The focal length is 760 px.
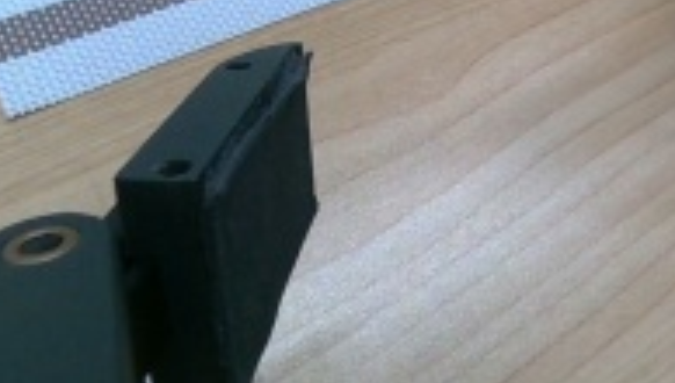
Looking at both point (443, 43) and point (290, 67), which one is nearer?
point (290, 67)

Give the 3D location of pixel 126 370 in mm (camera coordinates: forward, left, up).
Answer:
(63, 15, -13)

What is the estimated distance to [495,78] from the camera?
0.178 meters

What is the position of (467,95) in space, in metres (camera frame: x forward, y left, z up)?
(0.176, -0.031, 0.023)

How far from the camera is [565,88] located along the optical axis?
17.7 centimetres

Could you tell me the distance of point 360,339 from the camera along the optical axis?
0.150 meters

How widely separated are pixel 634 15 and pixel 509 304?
8.9cm

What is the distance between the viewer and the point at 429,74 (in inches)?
6.98

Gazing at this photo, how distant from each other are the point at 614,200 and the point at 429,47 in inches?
2.26

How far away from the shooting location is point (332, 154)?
167 mm

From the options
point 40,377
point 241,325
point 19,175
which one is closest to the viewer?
point 40,377

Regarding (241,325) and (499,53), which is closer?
(241,325)

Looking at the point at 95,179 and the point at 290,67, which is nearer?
the point at 290,67

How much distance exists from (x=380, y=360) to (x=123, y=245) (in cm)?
7.7

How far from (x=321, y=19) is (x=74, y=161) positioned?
6.2 cm

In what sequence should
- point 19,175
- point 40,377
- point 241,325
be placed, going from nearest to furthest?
1. point 40,377
2. point 241,325
3. point 19,175

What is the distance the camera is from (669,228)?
0.529 ft

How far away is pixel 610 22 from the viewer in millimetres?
187

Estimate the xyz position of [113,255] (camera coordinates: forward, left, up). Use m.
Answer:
(0.077, 0.020, -0.006)

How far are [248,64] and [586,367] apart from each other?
0.303 ft

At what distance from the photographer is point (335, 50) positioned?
18.0 cm

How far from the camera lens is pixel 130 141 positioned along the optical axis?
0.551ft
